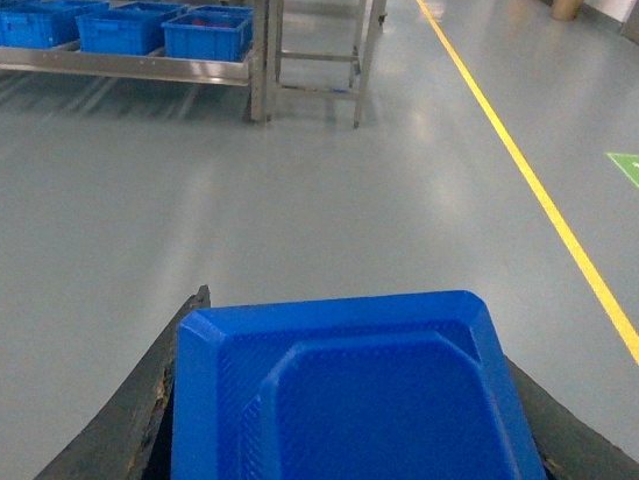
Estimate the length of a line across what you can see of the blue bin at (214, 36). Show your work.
Actual size ≈ 35.6 cm
Opposite edges: (166, 33), (245, 38)
Apparent size = √((245 - 166)² + (38 - 33)²) = 79 px
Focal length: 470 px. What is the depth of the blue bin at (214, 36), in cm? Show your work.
Depth = focal length · actual size / apparent size = 470 · 35.6 / 79 = 211.8 cm
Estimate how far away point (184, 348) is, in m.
0.067
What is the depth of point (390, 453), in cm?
6.1
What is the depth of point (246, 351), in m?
0.064
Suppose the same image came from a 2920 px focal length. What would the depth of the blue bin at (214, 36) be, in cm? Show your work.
Depth = focal length · actual size / apparent size = 2920 · 35.6 / 79 = 1315.8 cm
